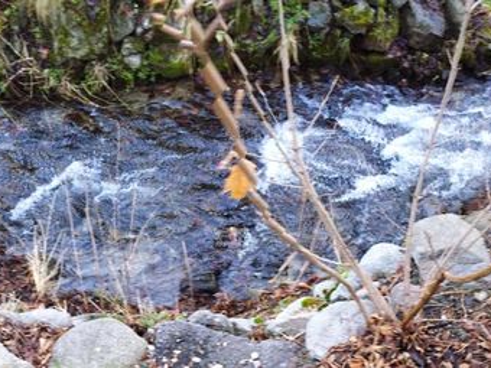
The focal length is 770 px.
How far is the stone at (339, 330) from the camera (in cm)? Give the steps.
Opposite edges: (305, 347), (362, 313)
Actual size ~ 22.8 cm
Size in the image = sqrt((362 - 305)**2 + (347 - 313)**2) = 66 px
Distance = focal length * actual size / size in the image = 770 * 22.8 / 66 = 266.0 cm
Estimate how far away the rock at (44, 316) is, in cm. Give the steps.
Opposite edges: (17, 314), (73, 320)
Actual size ~ 22.2 cm
Size in the image = sqrt((73 - 17)**2 + (320 - 314)**2) = 56 px
Distance = focal length * actual size / size in the image = 770 * 22.2 / 56 = 305.2 cm
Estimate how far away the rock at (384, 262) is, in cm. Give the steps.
Opposite edges: (359, 260), (403, 260)
Actual size ~ 17.7 cm
Size in the image = 403 - 359 = 44 px
Distance = focal length * actual size / size in the image = 770 * 17.7 / 44 = 309.8 cm
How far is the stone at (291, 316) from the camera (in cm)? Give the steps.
Opposite edges: (274, 334), (318, 298)
Actual size ~ 21.4 cm
Size in the image = sqrt((318 - 274)**2 + (334 - 298)**2) = 57 px
Distance = focal length * actual size / size in the image = 770 * 21.4 / 57 = 289.1 cm
